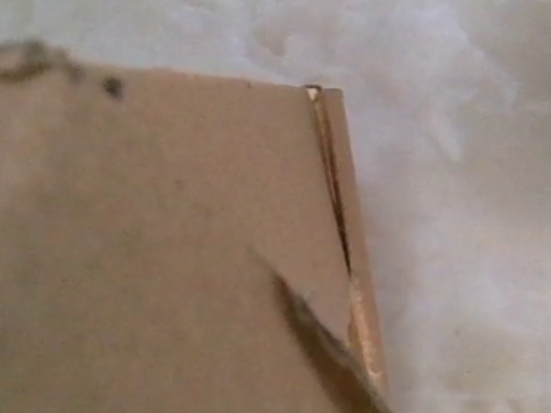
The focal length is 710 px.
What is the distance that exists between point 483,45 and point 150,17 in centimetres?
11.5

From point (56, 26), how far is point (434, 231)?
0.15 m

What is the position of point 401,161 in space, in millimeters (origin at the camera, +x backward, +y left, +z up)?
(-226, -41, 14)

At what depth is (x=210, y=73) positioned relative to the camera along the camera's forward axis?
0.811 feet

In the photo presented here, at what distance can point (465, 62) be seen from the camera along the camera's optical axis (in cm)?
23.1

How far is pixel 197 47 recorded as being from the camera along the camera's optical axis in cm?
25.1

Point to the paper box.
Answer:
(85, 374)

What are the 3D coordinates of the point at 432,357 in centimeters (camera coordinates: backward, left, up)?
(-20.6, -4.7, -4.5)

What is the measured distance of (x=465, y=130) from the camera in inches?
8.84

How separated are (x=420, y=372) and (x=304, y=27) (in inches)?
4.79

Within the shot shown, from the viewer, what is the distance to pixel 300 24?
24.7cm

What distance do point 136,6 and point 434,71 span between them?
107mm

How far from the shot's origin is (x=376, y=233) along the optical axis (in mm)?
220

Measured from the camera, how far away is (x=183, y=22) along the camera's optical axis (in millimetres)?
255

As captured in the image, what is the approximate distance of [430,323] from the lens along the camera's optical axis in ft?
0.69
